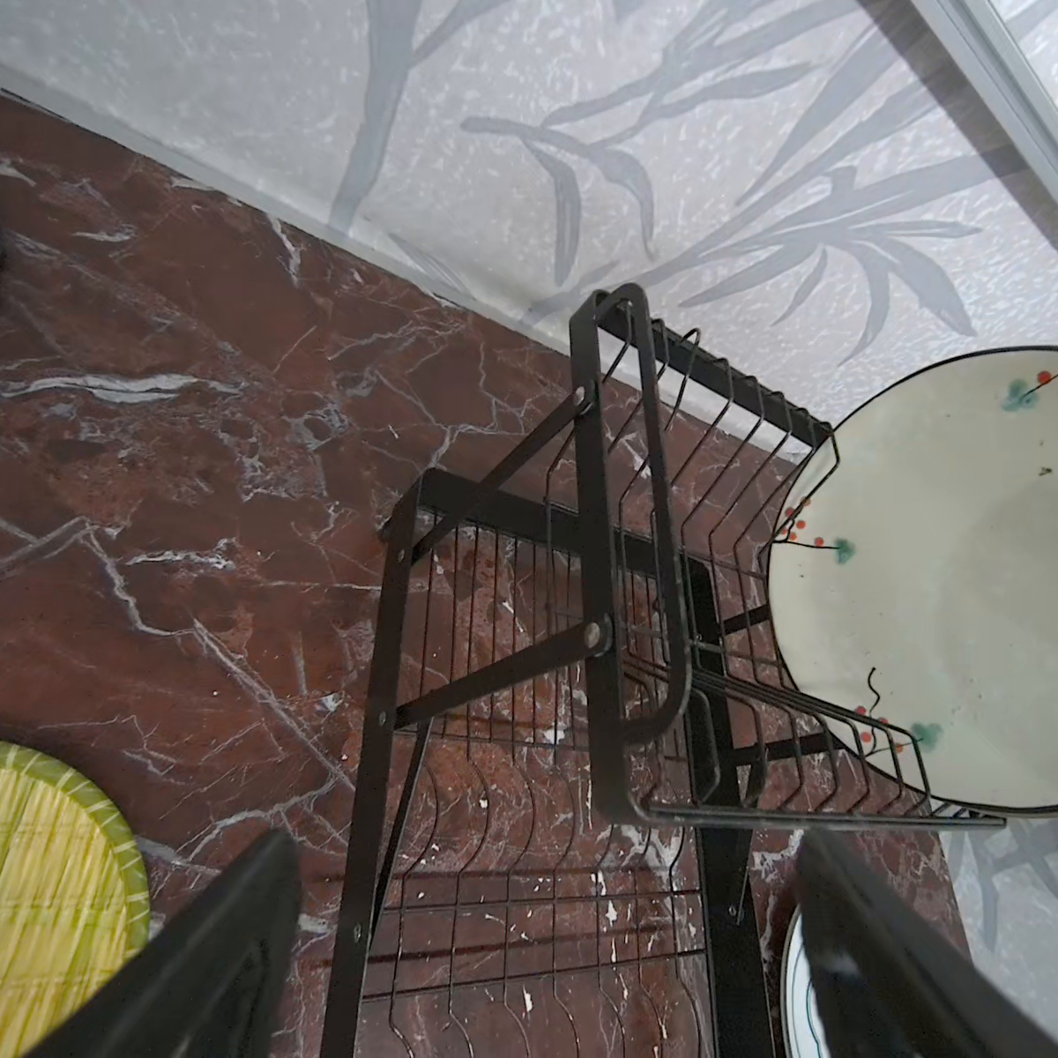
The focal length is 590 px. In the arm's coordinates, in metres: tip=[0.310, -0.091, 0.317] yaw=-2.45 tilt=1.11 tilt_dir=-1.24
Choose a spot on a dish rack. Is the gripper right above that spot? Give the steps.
Dish rack: pixel (595, 729)
Going straight down, the gripper lands at: (218, 886)
Offset right in the picture ~ 0.064 m
Offset up in the picture ~ 0.039 m
Picture right, in the arm's axes = (cos(yaw), sin(yaw)) = (cos(-2.45), sin(-2.45)) = (-0.770, -0.638)
Picture up, in the arm's axes = (-sin(yaw), cos(yaw)) = (0.638, -0.770)
Move = offset right * picture right + offset up * picture up = 0.064 * (-0.770, -0.638) + 0.039 * (0.638, -0.770) = (-0.024, -0.071) m
Target = tip + move = (0.310, -0.091) + (-0.024, -0.071) = (0.286, -0.162) m
Length of the move = sqrt((-0.024)**2 + (-0.071)**2) = 0.075 m
Lined up (within 0.02 m)? 0.075 >= 0.02, so no
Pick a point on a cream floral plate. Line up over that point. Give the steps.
Cream floral plate: pixel (1002, 600)
Going straight down, the gripper lands at: (218, 886)
Offset right in the picture ~ 0.269 m
Offset up in the picture ~ 0.108 m
Picture right, in the arm's axes = (cos(yaw), sin(yaw)) = (cos(-2.45), sin(-2.45)) = (-0.770, -0.638)
Picture up, in the arm's axes = (-sin(yaw), cos(yaw)) = (0.638, -0.770)
Move = offset right * picture right + offset up * picture up = 0.269 * (-0.770, -0.638) + 0.108 * (0.638, -0.770) = (-0.138, -0.255) m
Target = tip + move = (0.310, -0.091) + (-0.138, -0.255) = (0.172, -0.346) m
Length of the move = sqrt((-0.138)**2 + (-0.255)**2) = 0.290 m
Lined up before moving (within 0.02 m)? 0.290 >= 0.02, so no
